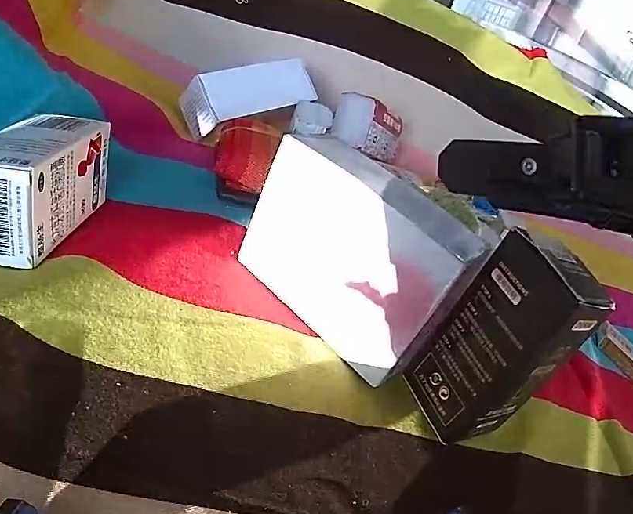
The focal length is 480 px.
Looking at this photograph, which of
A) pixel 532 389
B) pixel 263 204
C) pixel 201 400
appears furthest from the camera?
pixel 263 204

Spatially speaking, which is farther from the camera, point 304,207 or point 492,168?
point 304,207

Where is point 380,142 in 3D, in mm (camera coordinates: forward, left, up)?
(375, -52, 91)

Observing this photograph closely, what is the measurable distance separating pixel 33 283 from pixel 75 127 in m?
0.08

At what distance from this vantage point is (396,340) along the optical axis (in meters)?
0.20

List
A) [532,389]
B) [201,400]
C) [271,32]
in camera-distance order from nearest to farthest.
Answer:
[201,400] → [532,389] → [271,32]

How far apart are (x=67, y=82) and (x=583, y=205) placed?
0.848 ft

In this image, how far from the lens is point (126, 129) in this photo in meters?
0.30

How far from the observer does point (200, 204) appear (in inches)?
10.59

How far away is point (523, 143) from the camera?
0.528ft

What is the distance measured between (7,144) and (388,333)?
0.18 m

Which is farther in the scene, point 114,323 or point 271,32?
point 271,32

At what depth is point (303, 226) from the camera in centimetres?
21.7

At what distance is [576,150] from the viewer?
142mm

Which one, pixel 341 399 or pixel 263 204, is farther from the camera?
pixel 263 204

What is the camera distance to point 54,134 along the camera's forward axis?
0.628ft

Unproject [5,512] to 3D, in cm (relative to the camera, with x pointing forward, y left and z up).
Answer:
(8.0, 6.9, -5.5)

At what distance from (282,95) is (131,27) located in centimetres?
13.9

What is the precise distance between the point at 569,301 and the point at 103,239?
7.88 inches

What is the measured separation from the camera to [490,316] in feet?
0.61

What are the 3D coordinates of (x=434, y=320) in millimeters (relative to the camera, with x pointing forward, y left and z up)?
(197, -50, -25)

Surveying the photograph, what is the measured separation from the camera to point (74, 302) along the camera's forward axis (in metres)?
0.17

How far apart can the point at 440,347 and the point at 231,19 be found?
0.33 meters
